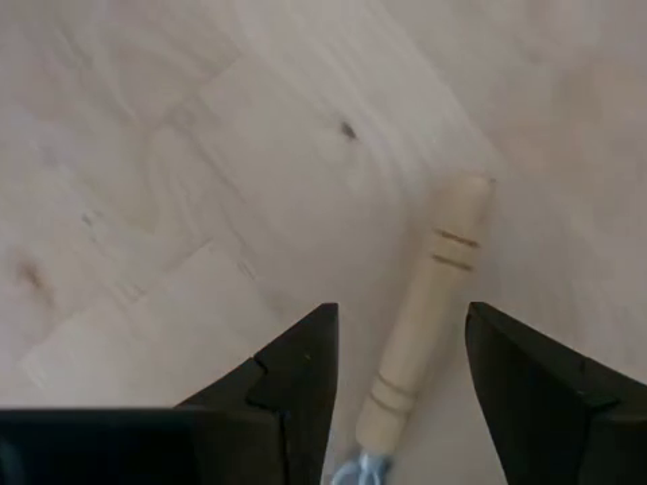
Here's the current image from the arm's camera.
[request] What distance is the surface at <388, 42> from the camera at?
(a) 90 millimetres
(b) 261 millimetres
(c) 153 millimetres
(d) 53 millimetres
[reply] c
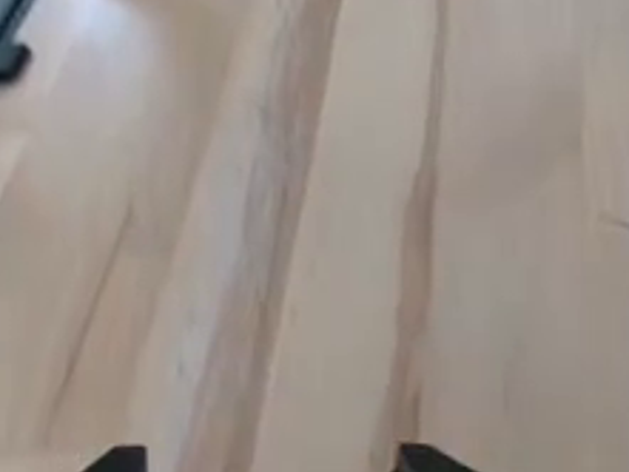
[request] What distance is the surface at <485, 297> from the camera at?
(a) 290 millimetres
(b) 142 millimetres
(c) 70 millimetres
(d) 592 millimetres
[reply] a
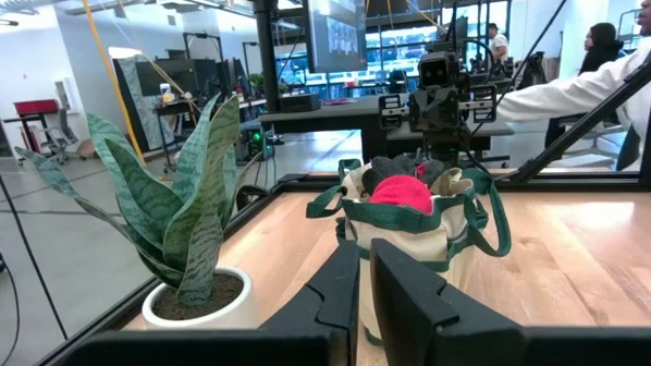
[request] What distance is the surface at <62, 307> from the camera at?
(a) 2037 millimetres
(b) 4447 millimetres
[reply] a
